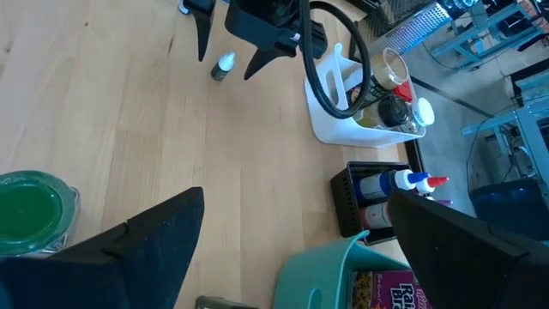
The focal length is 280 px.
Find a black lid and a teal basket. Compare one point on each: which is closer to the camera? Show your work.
Black lid: at (391, 107), depth ≈ 38.8 cm
Teal basket: at (313, 280), depth ≈ 26.3 cm
Compare the depths: 26.3 < 38.8
Closer to the camera: teal basket
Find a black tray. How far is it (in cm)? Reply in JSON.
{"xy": [358, 170], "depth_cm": 41.6}
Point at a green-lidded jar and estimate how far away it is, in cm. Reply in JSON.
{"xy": [39, 200], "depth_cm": 15.0}
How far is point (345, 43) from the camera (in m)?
0.574
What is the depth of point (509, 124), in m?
2.776
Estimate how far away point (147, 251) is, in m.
0.067
